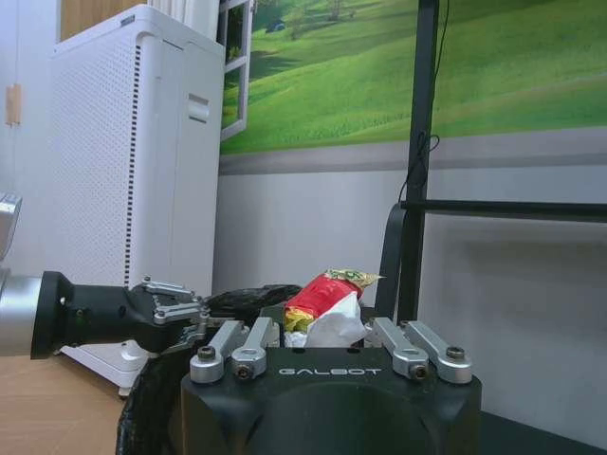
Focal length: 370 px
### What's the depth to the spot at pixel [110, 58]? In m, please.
approximately 1.021 meters

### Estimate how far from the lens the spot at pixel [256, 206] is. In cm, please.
approximately 141.7 centimeters

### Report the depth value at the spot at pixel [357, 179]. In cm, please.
approximately 116.2 centimeters

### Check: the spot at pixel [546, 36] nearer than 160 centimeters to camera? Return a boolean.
true

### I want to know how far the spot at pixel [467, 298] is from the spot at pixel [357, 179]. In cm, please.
approximately 46.6 centimeters

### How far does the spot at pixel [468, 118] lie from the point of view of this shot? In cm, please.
approximately 96.7 centimeters

